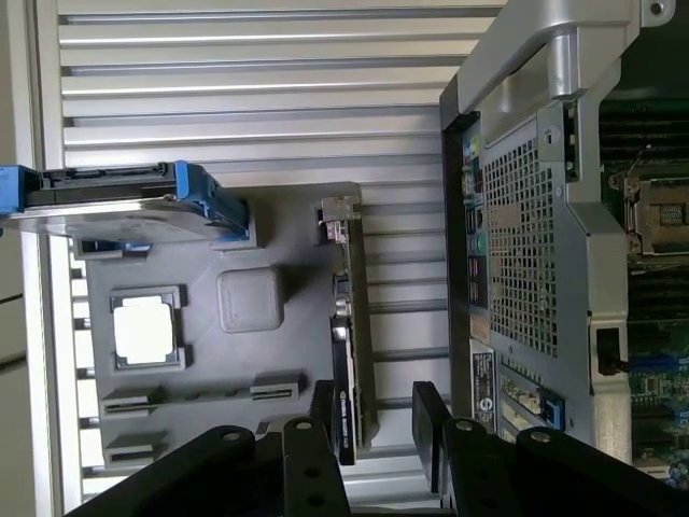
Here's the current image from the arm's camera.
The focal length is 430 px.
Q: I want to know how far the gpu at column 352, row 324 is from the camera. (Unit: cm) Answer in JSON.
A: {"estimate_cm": 26.5}
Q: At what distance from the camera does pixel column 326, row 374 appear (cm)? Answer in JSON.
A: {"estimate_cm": 33.8}
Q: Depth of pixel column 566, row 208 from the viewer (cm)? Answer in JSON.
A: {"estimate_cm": 18.9}
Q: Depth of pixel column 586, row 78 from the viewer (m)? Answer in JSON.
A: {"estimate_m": 0.179}
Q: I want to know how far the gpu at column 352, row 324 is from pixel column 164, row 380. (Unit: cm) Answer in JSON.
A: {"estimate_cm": 16.9}
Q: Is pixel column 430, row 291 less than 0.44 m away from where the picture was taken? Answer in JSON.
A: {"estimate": true}
